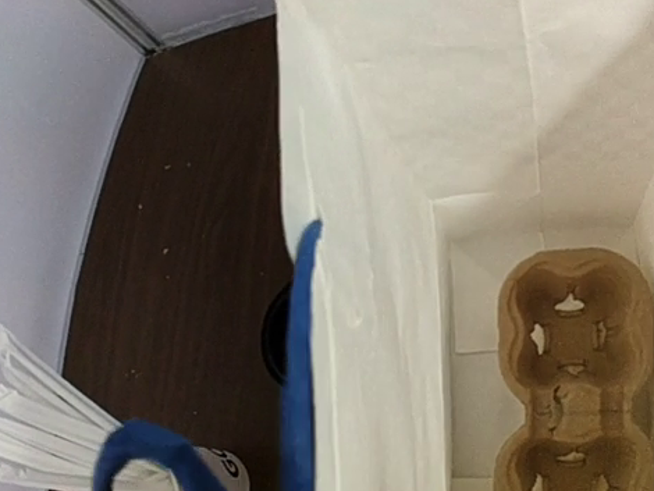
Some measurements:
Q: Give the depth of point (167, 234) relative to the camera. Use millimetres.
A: About 510 mm
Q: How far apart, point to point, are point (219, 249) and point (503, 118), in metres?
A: About 0.330 m
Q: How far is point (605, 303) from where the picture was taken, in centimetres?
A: About 28.1 cm
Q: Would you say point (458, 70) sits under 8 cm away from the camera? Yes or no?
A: No
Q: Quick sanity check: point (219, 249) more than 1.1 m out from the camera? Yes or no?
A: No
